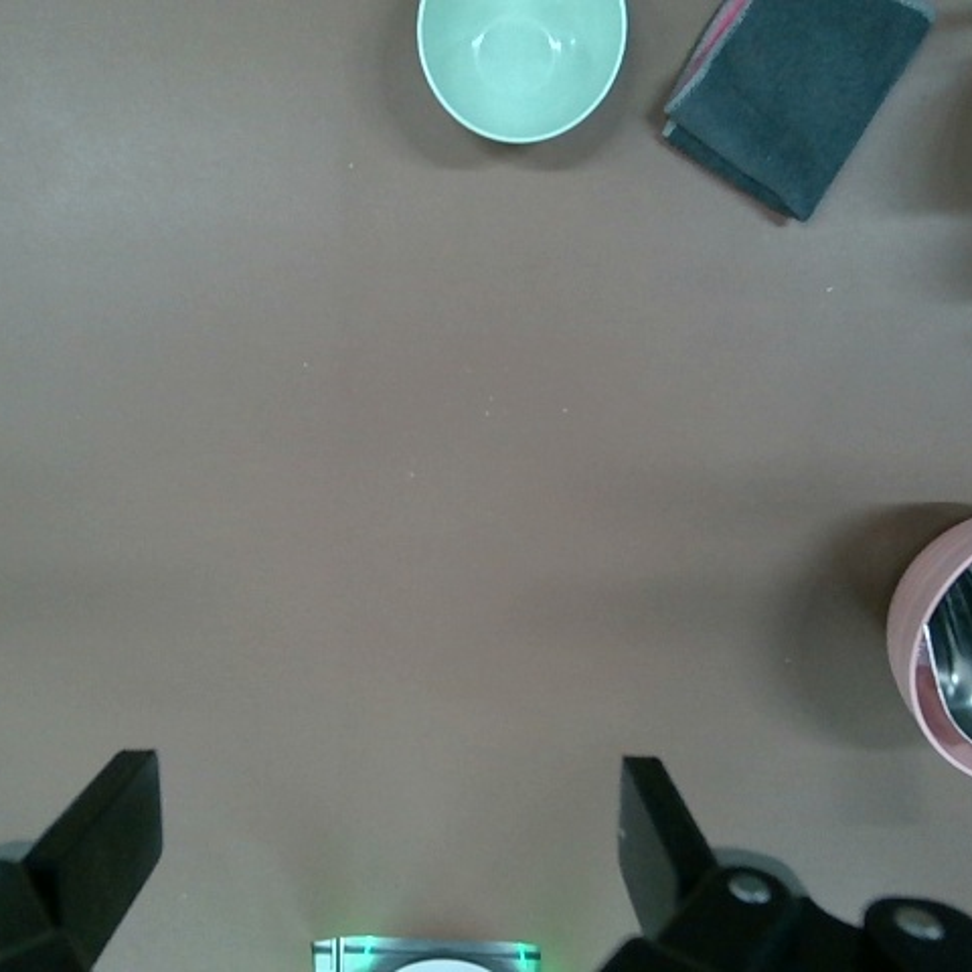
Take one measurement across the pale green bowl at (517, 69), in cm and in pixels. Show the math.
Real span ≈ 11.2 cm
Edges: (426, 71), (616, 71)
Span in the image = 616 - 426 = 190 px
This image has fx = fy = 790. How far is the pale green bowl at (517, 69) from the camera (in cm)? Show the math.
Depth = focal length · real span / span in the image = 790 · 11.2 / 190 = 46.6 cm
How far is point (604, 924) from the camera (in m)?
0.66
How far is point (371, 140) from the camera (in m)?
0.51
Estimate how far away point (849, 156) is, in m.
0.51
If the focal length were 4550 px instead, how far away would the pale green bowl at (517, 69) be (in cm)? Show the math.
Depth = focal length · real span / span in the image = 4550 · 11.2 / 190 = 268.2 cm
